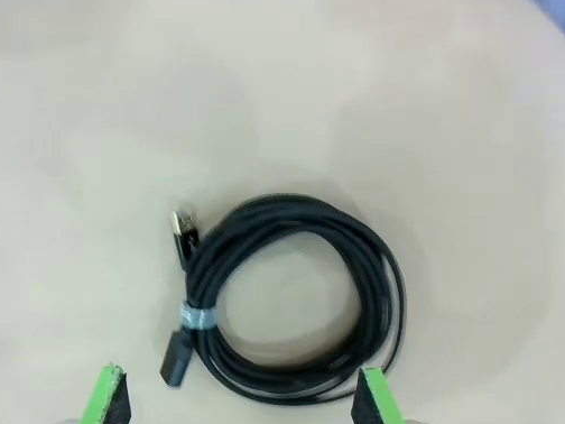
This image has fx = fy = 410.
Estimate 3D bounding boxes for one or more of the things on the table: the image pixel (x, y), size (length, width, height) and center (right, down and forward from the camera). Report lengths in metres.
coiled black cable: [207, 264], [0.140, 0.127, 0.027], [0.009, 0.055, 0.221] m

